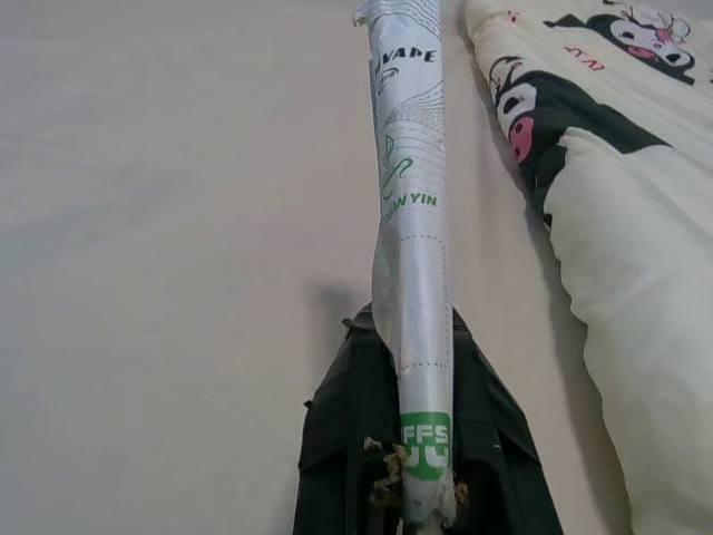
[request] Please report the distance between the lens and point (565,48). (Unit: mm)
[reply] 524 millimetres
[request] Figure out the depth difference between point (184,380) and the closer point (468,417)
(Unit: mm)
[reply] 125 millimetres
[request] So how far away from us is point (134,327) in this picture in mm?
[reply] 206 millimetres
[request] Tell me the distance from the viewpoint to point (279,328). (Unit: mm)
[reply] 216 millimetres
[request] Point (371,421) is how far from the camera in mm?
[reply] 64 millimetres
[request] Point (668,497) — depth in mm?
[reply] 146 millimetres
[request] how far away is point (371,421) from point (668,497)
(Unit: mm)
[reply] 139 millimetres
